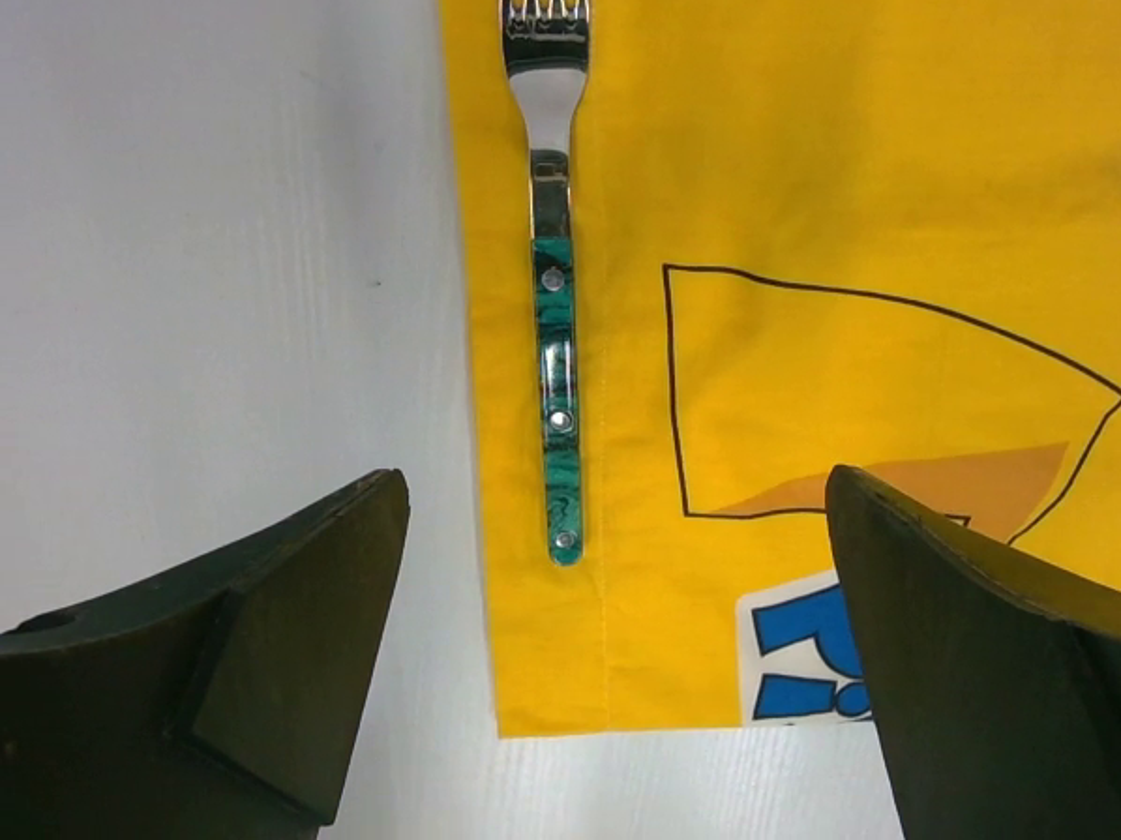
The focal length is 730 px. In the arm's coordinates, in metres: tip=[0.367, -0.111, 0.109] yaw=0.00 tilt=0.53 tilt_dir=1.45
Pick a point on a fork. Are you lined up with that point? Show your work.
Fork: pixel (544, 32)
Where the gripper would land: (597, 357)
Error right in the image ≈ -0.013 m
Error up in the image ≈ 0.094 m
Image right, in the arm's axes = (cos(yaw), sin(yaw)) = (cos(0.00), sin(0.00)) = (1.000, 0.000)
Image up, in the arm's axes = (-sin(yaw), cos(yaw)) = (0.000, 1.000)
Move = error right × image right + error up × image up = -0.013 × (1.000, 0.000) + 0.094 × (0.000, 1.000) = (-0.013, 0.094) m
Target = tip + move = (0.367, -0.111) + (-0.013, 0.094) = (0.354, -0.017) m
Length of the move = √((-0.013)² + 0.094²) = 0.095 m
Lined up (within 0.02 m)? 0.095 ≥ 0.02, so no
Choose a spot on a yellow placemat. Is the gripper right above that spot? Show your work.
Yellow placemat: pixel (885, 192)
Where the gripper would land: (597, 357)
Error right in the image ≈ 0.087 m
Error up in the image ≈ 0.050 m
Image right, in the arm's axes = (cos(yaw), sin(yaw)) = (cos(0.00), sin(0.00)) = (1.000, 0.000)
Image up, in the arm's axes = (-sin(yaw), cos(yaw)) = (0.000, 1.000)
Move = error right × image right + error up × image up = 0.087 × (1.000, 0.000) + 0.050 × (0.000, 1.000) = (0.087, 0.050) m
Target = tip + move = (0.367, -0.111) + (0.087, 0.050) = (0.454, -0.061) m
Length of the move = √(0.087² + 0.050²) = 0.100 m
Lined up (within 0.02 m)? 0.100 ≥ 0.02, so no
